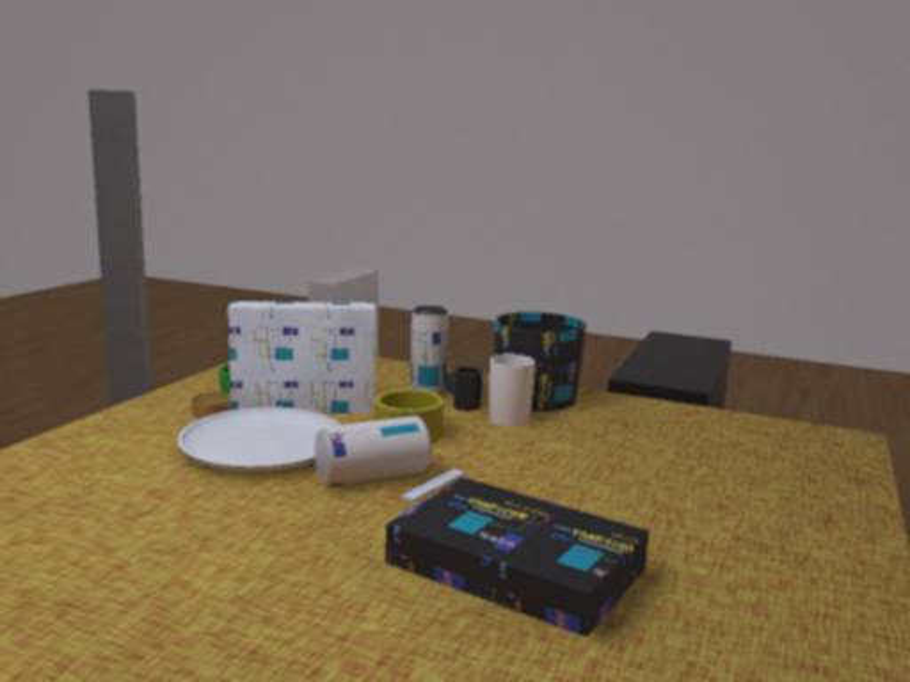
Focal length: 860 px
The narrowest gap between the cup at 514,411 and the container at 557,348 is 1.2 cm.
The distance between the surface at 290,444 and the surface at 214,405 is 15.2 cm.
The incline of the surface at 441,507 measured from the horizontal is 0 deg.
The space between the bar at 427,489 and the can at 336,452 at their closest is 1.7 cm.
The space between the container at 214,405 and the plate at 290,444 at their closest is 2.7 cm.
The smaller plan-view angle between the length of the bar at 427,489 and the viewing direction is 36 deg.
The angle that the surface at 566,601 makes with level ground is 90 deg.
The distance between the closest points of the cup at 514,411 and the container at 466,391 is 2.5 cm.
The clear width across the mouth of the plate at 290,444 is 19.4 cm.
